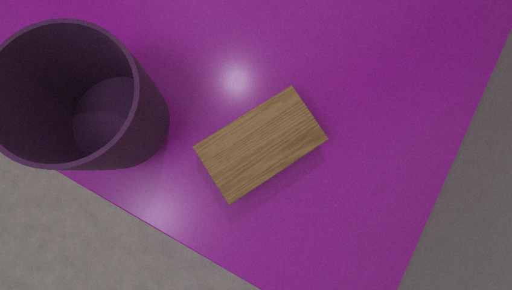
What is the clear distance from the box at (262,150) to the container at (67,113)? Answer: 43 mm
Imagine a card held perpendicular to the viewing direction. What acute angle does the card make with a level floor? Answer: 8°
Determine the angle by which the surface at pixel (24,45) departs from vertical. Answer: 1°
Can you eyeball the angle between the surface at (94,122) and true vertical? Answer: 90°
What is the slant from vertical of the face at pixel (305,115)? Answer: 90°
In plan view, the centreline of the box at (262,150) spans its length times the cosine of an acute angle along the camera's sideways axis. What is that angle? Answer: 33°
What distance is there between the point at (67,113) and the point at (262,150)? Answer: 254 mm
